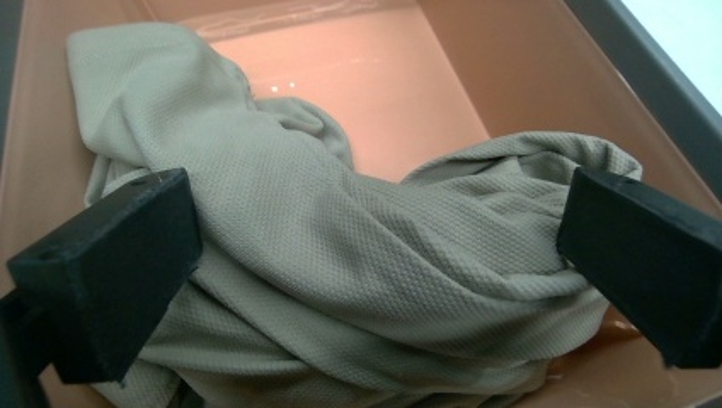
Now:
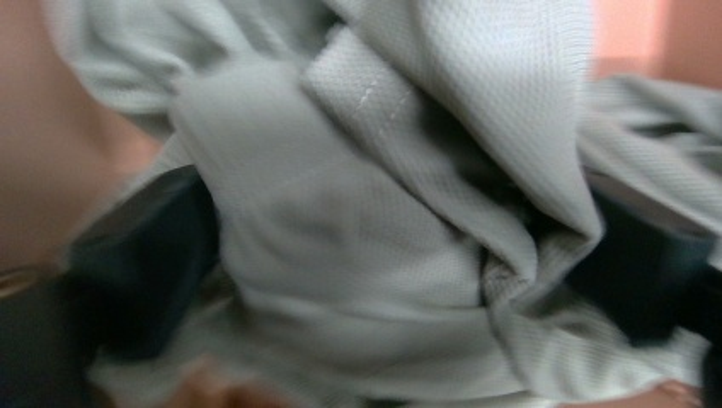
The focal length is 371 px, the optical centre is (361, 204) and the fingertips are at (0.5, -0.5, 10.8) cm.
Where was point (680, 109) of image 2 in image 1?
[422, 209]
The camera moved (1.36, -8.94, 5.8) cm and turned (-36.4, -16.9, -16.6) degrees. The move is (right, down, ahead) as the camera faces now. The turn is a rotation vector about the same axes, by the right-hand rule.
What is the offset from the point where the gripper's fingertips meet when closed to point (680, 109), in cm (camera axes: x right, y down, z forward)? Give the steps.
In image 1: (422, 209)
Lens distortion: small
With the camera's turn undone = (422, 209) rotated by (36.4, 16.9, 16.6) degrees = (612, -29)
Disparity in y = -29 - 109 = -138 px
Pixels from centre = -29 - 204 = -233 px
Depth = (focal length * move down - pixels from centre * move ahead) / disparity = (371 * (-8.94) - (-233) * 5.8) / (-138) = (-3316.74 - (-1351.4)) / (-138) = -1965.34 / (-138) = 14.2 cm
Right of the camera = (x - centre x) * depth / focal length = (680 - 361) * 14.2 / 371 = 12.2 cm
Down from the camera = (y - centre y) * depth / focal length = (109 - 204) * 14.2 / 371 = -3.6 cm
From the fingertips = (right, down, depth) - fingertips = (12.2, -3.6, 14.2) - (0.5, -0.5, 10.8) = (11.7, -3.1, 3.4) cm
Would closing now pinch that exact spot? no
